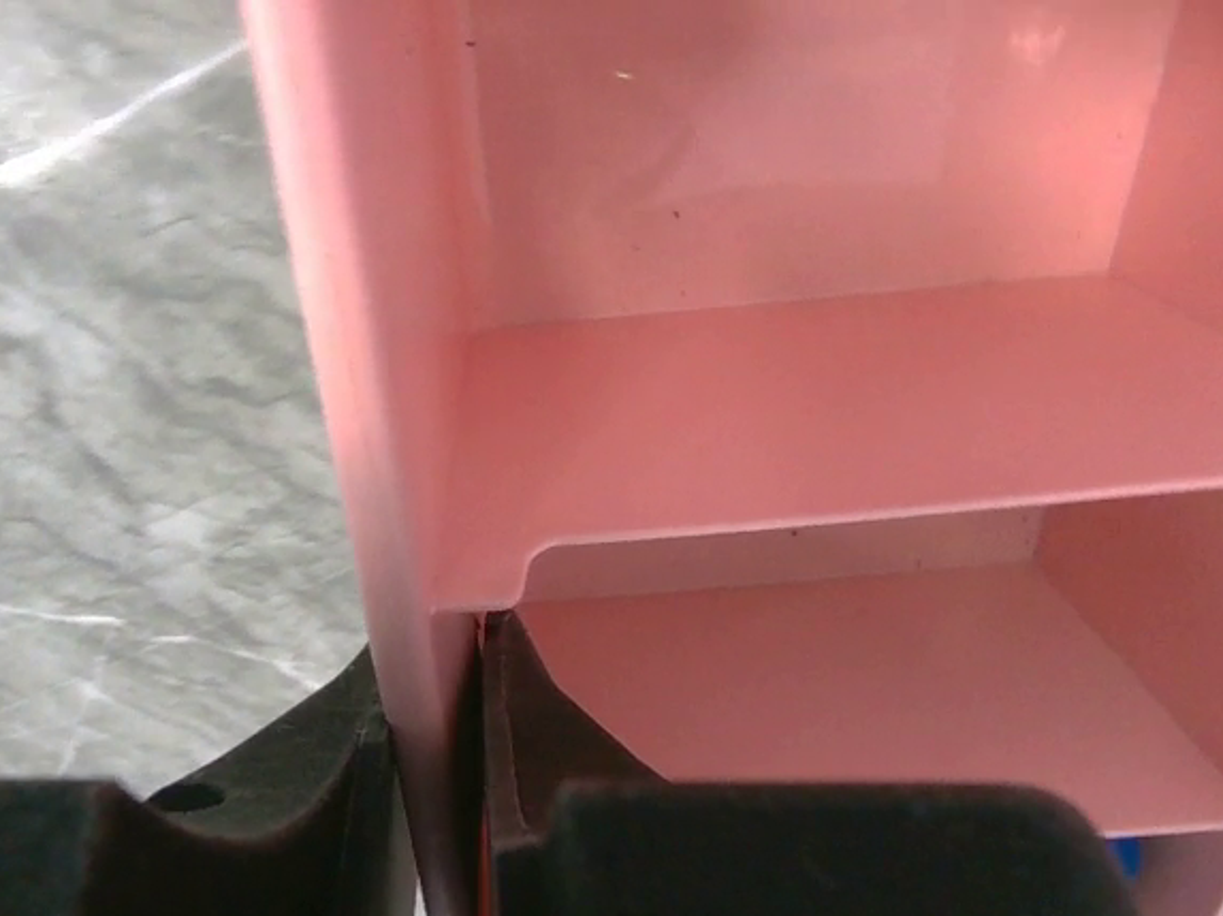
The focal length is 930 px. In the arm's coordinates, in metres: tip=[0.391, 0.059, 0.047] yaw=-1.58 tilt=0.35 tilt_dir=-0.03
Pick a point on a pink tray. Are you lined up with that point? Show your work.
Pink tray: pixel (842, 308)
Spot straight below the gripper: (460, 508)
Offset right in the image ≈ 0.066 m
Offset up in the image ≈ 0.042 m
Image right, in the arm's axes = (cos(yaw), sin(yaw)) = (cos(-1.58), sin(-1.58)) = (-0.009, -1.000)
Image up, in the arm's axes = (-sin(yaw), cos(yaw)) = (1.000, -0.009)
Move = offset right × image right + offset up × image up = 0.066 × (-0.009, -1.000) + 0.042 × (1.000, -0.009) = (0.041, -0.066) m
Target = tip + move = (0.391, 0.059) + (0.041, -0.066) = (0.432, -0.007) m
Length of the move = √(0.041² + (-0.066)²) = 0.078 m
Lined up (within 0.02 m)? 0.078 ≥ 0.02, so no
